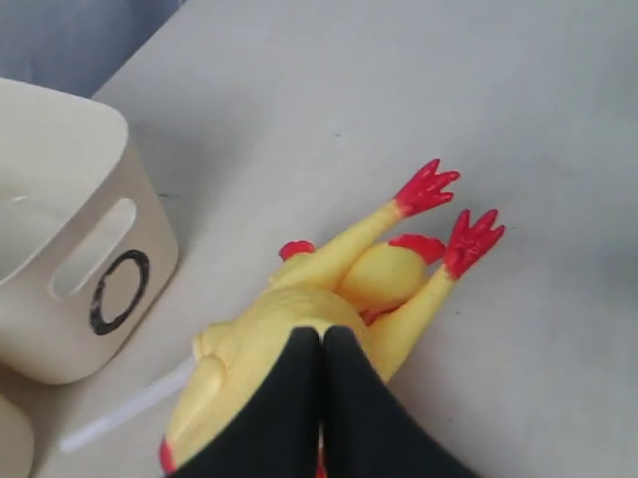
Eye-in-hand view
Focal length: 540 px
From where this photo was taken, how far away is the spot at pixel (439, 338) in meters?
Estimated at 0.402 m.
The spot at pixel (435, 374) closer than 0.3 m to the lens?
no
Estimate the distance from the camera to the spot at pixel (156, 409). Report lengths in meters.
0.400 m from the camera.
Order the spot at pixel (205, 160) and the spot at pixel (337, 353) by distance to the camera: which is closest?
It looks like the spot at pixel (337, 353) is nearer.
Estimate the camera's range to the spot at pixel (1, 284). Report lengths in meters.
Maybe 0.312 m.
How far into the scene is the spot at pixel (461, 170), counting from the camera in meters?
Somewhere near 0.500 m.
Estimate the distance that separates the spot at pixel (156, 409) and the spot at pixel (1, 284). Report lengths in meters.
The distance is about 0.146 m.
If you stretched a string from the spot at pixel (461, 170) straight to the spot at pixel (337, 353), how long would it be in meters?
Around 0.426 m.
